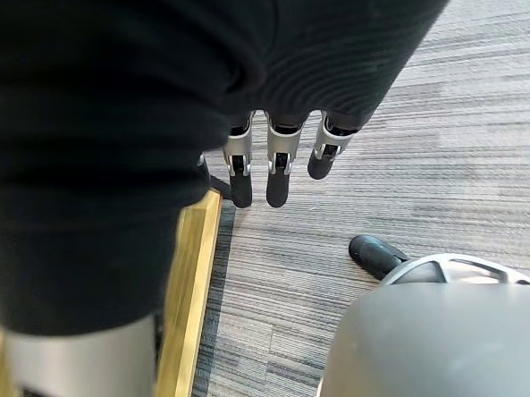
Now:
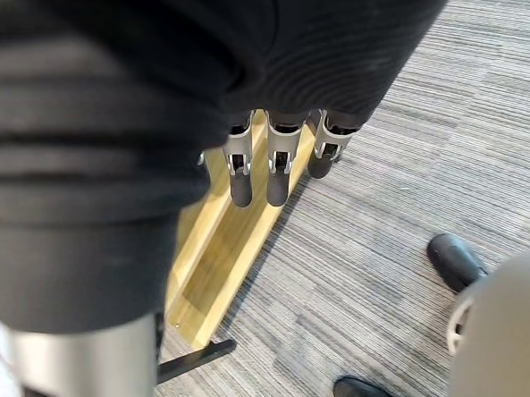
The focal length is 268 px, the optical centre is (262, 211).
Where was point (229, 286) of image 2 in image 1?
[185, 360]
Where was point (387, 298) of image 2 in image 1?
[336, 312]
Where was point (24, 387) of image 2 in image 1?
on the gripper
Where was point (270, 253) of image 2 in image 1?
[220, 311]
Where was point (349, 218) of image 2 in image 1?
[278, 251]
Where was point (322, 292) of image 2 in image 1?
[280, 331]
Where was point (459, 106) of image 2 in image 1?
hidden
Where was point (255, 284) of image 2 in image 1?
[217, 349]
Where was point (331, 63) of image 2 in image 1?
on the gripper
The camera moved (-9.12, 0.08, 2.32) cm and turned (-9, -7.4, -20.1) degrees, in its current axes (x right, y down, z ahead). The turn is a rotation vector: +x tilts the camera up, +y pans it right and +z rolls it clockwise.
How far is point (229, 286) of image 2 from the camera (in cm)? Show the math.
Match in image 1: (185, 360)
Lens distortion: small
Corrected for the turn = (185, 360) rotated by (9, 7.4, 20.1) degrees = (190, 280)
Disparity in x = 190 - 229 = -39 px
Pixels from centre = 190 - 262 = -72 px
Depth = (focal length · move right - pixels from centre · move ahead) / disparity = (268 · (-9.12) - (-72) · 2.32) / (-39) = (-2444.16 - (-167.04)) / (-39) = -2277.12 / (-39) = 58.4 cm
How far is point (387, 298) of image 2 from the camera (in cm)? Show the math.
Match in image 1: (336, 312)
Lens distortion: small
Corrected for the turn = (336, 312) rotated by (9, 7.4, 20.1) degrees = (337, 294)
Disparity in x = 337 - 387 = -50 px
Pixels from centre = 337 - 262 = 75 px
Depth = (focal length · move right - pixels from centre · move ahead) / disparity = (268 · (-9.12) - 75 · 2.32) / (-50) = (-2444.16 - 174) / (-50) = -2618.16 / (-50) = 52.4 cm
